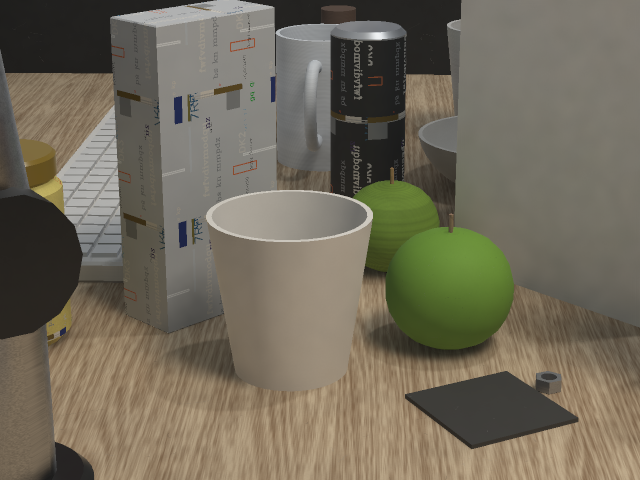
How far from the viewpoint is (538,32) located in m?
0.809

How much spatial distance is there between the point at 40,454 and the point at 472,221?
1.318ft

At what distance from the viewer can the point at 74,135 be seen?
1210mm

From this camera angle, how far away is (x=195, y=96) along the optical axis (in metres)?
0.766

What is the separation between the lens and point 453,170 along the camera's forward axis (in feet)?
3.347

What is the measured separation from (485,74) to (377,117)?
0.130 meters

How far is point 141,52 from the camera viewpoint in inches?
29.51

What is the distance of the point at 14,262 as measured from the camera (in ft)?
1.677

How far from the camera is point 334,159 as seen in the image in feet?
3.229

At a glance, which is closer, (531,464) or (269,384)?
(531,464)

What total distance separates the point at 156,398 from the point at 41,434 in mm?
165

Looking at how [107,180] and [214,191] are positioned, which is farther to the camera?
[107,180]

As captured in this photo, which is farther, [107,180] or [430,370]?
[107,180]

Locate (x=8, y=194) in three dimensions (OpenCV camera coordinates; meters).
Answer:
(-0.113, -0.017, 0.506)

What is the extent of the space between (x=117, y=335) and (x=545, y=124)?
279 millimetres

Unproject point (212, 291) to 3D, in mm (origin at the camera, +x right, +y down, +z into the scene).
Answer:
(-63, 30, 810)

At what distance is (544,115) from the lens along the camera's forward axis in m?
0.819
